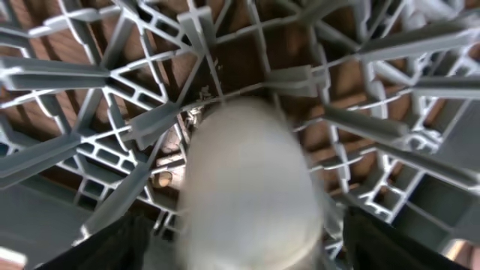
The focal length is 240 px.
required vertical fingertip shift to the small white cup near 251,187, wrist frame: up by 0.4 in
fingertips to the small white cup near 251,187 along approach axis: 0.4 in
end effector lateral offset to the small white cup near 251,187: right by 0.2 in
